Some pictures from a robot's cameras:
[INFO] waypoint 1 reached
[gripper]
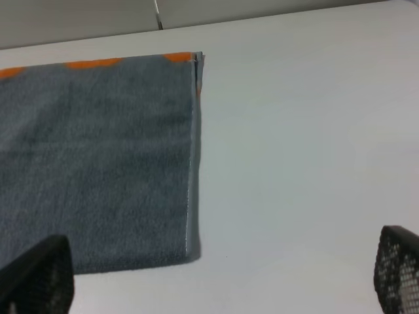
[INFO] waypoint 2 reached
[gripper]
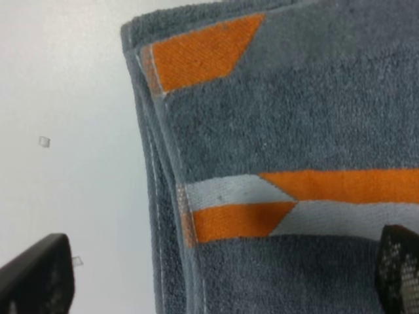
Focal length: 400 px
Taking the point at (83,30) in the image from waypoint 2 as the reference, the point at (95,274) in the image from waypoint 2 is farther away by 3.4 cm.
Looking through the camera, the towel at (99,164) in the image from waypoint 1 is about 46.6 cm away.
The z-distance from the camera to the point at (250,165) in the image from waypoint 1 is 45.5 cm.
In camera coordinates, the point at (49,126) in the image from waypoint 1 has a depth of 50.6 cm.
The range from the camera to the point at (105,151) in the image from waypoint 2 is 21.0 cm.
